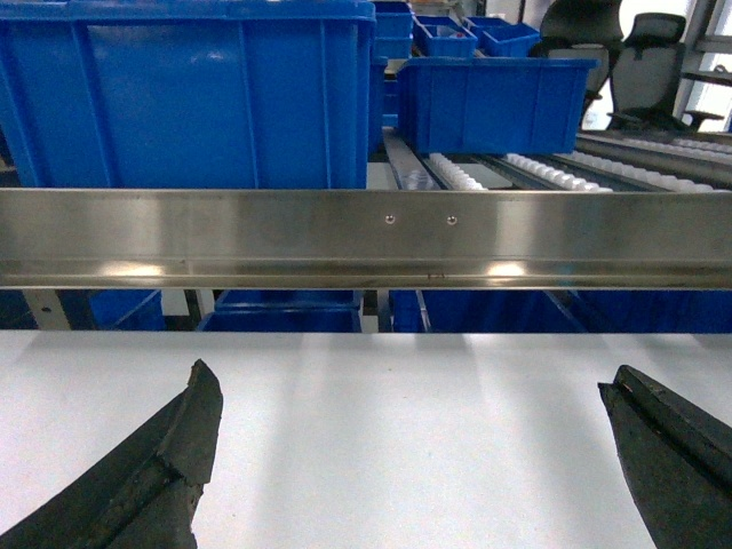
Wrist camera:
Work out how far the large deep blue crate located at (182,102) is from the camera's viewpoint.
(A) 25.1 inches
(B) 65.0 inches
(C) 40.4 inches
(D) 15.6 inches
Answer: D
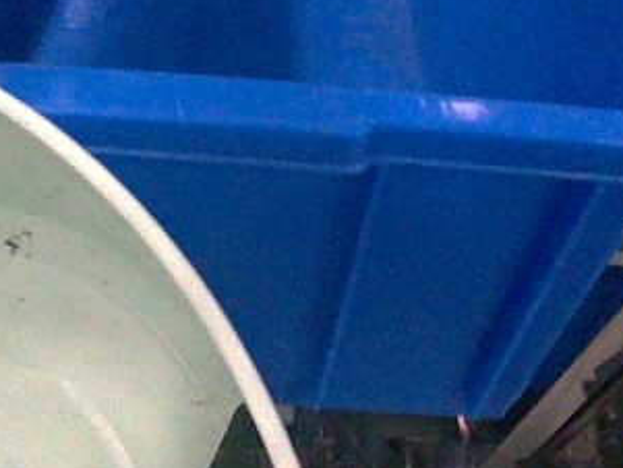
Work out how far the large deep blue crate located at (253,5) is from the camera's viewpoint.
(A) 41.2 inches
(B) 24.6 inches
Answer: B
